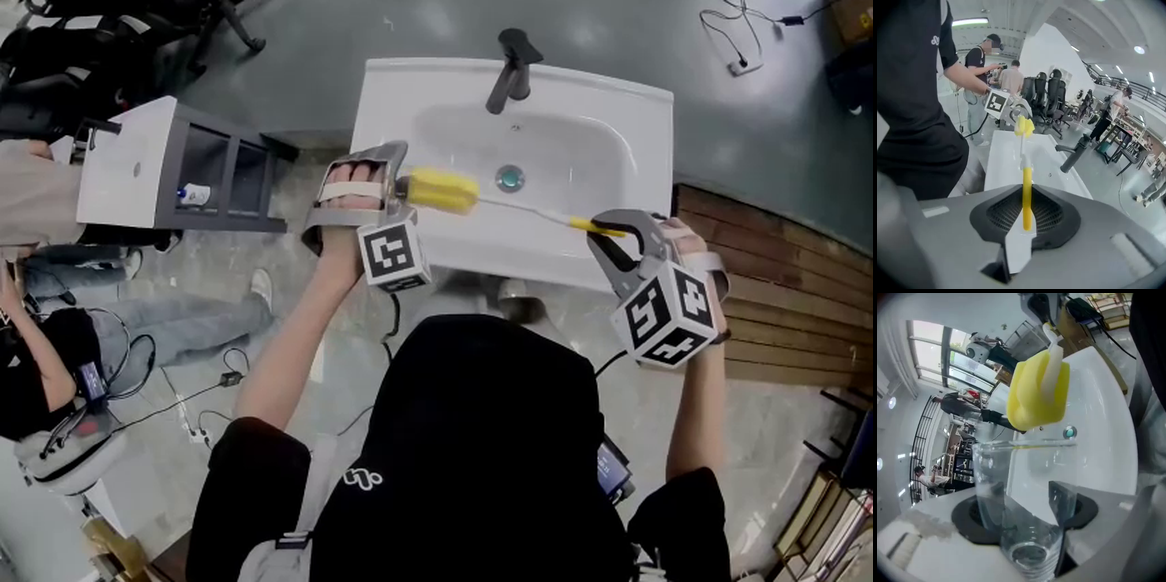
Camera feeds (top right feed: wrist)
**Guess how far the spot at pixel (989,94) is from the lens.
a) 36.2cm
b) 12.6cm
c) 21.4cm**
c) 21.4cm

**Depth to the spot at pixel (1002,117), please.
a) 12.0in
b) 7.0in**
a) 12.0in

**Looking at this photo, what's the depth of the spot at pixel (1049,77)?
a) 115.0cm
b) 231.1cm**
a) 115.0cm

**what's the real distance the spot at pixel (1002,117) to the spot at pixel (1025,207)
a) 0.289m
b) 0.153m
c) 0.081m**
a) 0.289m

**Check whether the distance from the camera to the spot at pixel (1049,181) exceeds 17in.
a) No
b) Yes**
a) No

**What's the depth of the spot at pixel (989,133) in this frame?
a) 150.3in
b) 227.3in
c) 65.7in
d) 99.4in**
c) 65.7in

